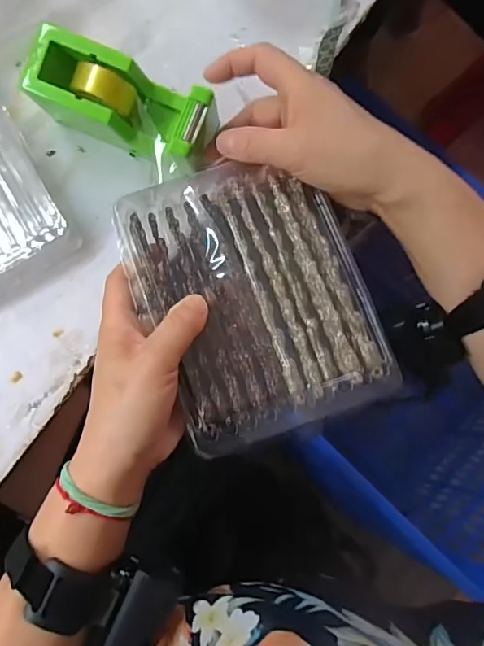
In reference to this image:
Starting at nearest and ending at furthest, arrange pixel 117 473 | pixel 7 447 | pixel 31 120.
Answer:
pixel 117 473
pixel 7 447
pixel 31 120

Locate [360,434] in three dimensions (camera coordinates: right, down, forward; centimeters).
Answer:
(24.2, 23.7, 106.6)

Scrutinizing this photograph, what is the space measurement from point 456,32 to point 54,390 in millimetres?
1094

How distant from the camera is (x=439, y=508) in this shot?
0.901 m

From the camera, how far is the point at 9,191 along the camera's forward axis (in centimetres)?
35.9

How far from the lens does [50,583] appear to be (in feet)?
0.858

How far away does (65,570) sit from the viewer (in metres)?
0.265

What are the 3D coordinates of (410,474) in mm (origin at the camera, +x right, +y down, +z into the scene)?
(344, 320, 1071)

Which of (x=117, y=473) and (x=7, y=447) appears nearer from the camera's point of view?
(x=117, y=473)

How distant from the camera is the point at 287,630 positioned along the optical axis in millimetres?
261

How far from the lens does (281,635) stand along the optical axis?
0.257 meters

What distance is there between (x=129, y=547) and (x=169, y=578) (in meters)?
0.148

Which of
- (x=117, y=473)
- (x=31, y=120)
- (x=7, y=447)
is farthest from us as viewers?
(x=31, y=120)

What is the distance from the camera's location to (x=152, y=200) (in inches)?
12.78

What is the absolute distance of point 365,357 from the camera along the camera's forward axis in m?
0.324

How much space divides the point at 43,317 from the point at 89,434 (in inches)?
4.62

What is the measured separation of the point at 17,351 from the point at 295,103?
263mm

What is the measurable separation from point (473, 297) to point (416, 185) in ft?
0.255

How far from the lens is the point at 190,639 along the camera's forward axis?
0.304 m

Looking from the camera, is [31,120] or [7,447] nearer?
[7,447]

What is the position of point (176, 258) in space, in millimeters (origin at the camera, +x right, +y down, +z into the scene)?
(-48, -45, 328)

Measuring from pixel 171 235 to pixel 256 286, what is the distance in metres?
0.070
